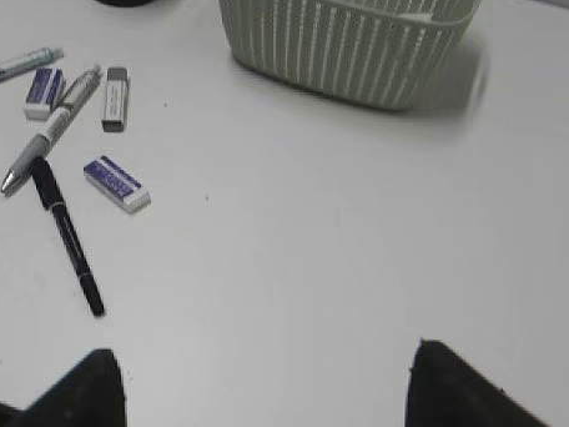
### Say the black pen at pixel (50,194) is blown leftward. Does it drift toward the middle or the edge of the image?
the edge

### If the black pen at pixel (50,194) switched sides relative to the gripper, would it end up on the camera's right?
yes

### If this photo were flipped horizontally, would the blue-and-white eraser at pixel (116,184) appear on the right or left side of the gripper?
right

